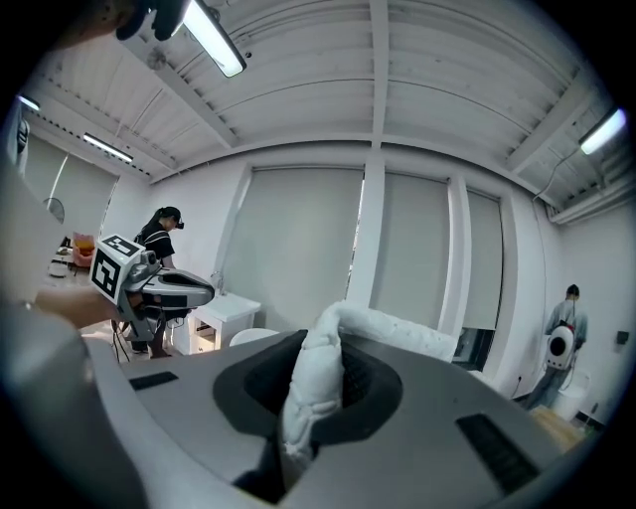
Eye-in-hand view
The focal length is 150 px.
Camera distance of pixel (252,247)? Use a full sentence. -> The camera depth at pixel (252,247) is 1.71 m.
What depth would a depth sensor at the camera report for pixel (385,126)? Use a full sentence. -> In this image, the depth of pixel (385,126) is roughly 1.18 m.
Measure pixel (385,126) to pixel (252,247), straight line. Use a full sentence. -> The real-world distance between pixel (385,126) and pixel (252,247) is approximately 1.97 m.
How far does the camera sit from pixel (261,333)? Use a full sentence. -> In this image, the depth of pixel (261,333) is roughly 1.17 m.
